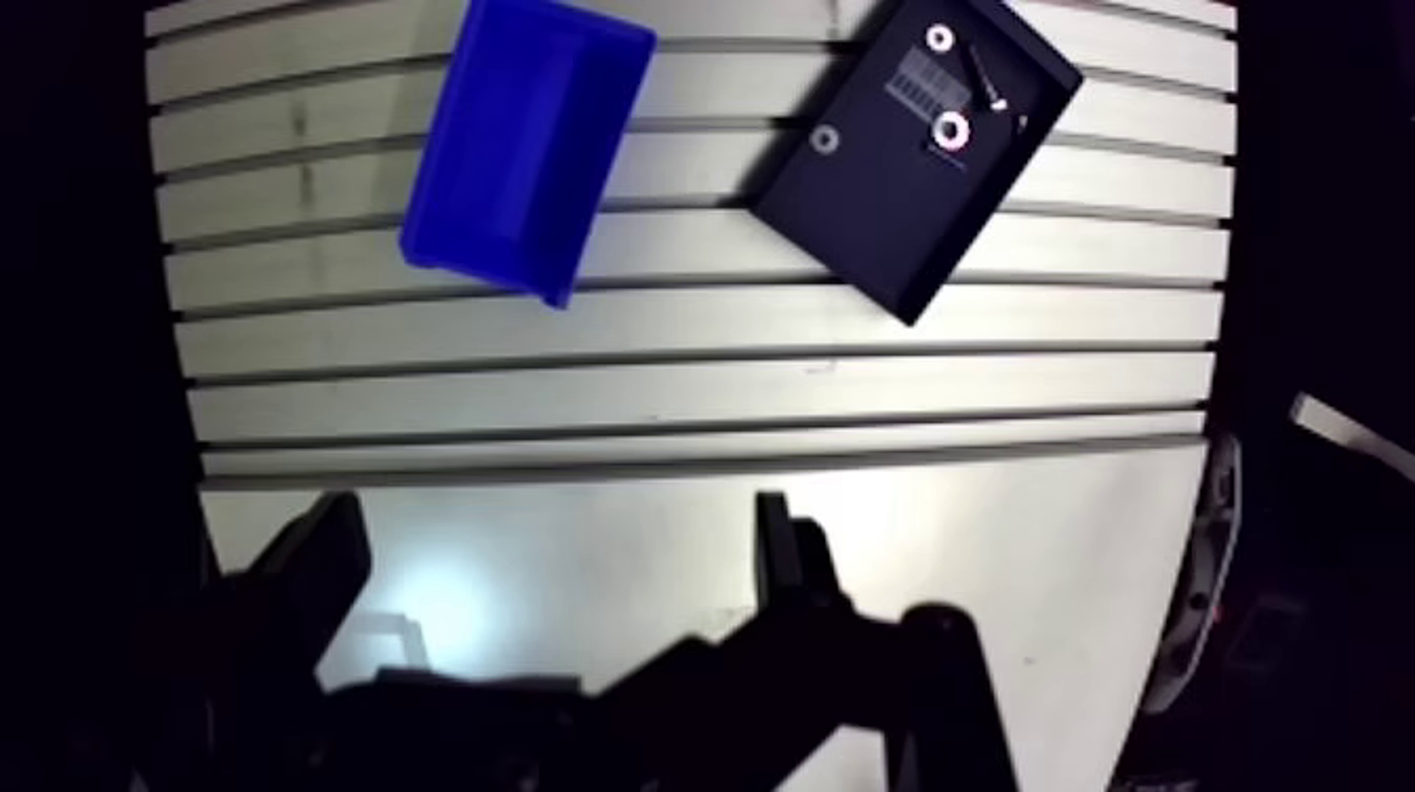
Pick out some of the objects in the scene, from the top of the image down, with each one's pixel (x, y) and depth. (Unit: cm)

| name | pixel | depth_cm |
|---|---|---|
| blue plastic bin | [533, 110] | 46.3 |
| metal washer | [950, 129] | 48.0 |
| metal bolt | [824, 140] | 47.9 |
| black tray | [866, 190] | 49.2 |

